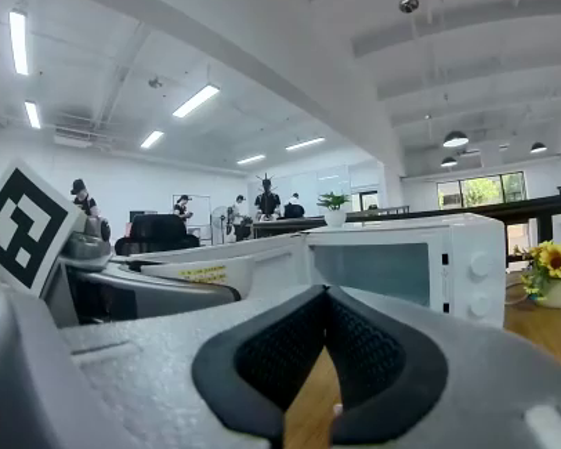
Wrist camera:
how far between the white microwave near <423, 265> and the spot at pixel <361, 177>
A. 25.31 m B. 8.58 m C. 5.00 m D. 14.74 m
C
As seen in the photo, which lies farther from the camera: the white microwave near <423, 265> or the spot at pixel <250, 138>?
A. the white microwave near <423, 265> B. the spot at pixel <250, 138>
B
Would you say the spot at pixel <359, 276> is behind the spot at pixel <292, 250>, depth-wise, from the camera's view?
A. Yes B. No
A
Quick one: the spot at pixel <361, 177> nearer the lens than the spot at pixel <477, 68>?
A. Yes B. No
B
